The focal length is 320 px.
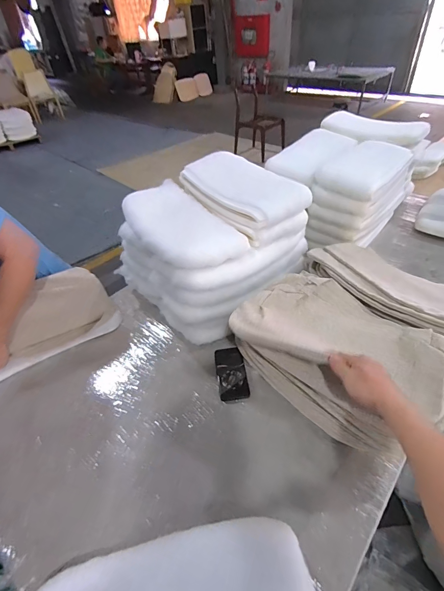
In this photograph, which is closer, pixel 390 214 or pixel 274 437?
pixel 274 437

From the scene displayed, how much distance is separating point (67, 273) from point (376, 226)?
1.142 metres

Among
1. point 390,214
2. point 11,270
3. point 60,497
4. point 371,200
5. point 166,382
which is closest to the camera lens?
point 60,497

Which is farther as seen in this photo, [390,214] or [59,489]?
[390,214]

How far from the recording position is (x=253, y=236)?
884mm

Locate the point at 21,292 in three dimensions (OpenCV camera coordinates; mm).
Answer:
(-522, -9, 837)

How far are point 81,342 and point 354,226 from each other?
95.7 centimetres

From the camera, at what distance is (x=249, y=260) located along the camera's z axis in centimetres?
86.5

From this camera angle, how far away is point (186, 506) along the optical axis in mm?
660

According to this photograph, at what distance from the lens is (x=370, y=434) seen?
63.2cm

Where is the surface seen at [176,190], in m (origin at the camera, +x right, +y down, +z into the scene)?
(-0.150, -0.344, 1.058)

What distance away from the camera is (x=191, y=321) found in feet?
3.089

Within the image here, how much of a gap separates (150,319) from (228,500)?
0.613m

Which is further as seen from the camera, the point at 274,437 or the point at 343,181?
the point at 343,181

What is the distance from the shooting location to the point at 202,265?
818mm

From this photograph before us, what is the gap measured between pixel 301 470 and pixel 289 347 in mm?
278

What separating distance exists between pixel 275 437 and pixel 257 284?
16.12 inches

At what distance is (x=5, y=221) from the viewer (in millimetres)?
716

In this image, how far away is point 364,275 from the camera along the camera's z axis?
863 mm

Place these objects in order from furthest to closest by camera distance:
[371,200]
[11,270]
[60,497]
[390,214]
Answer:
[390,214] > [371,200] > [11,270] > [60,497]

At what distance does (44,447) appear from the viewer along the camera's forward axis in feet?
2.566

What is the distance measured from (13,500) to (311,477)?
63.8cm

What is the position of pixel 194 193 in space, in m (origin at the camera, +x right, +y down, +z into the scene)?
(-0.092, -0.342, 1.083)
